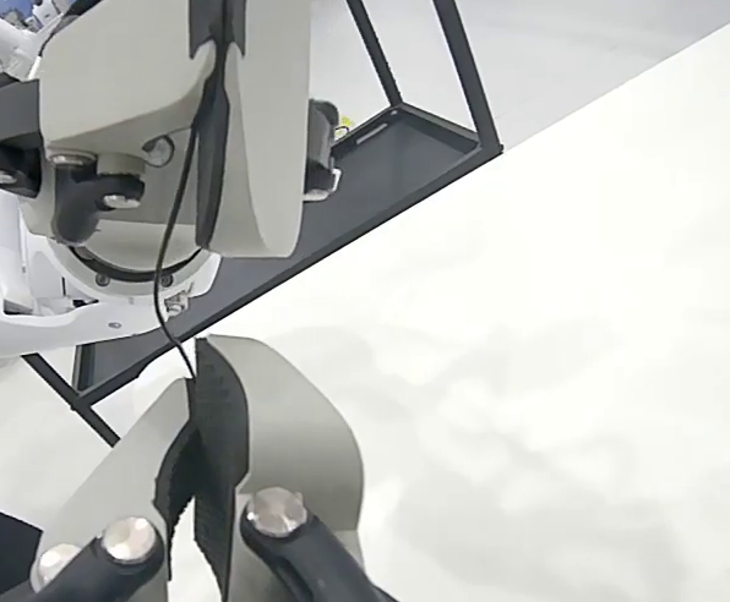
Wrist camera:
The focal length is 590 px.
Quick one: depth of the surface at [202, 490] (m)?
0.102 m.
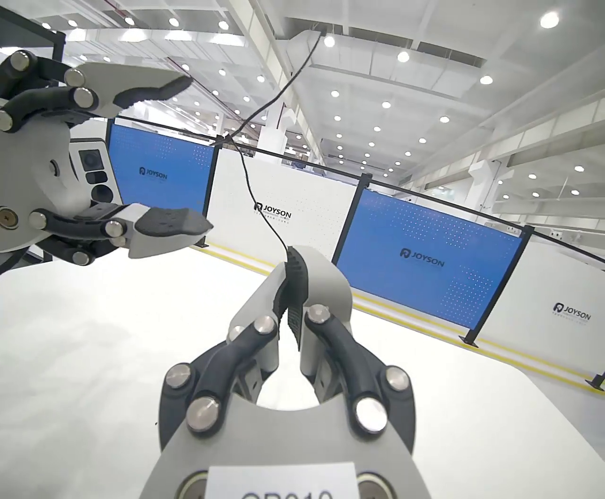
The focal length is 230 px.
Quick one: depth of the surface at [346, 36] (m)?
3.281 m.
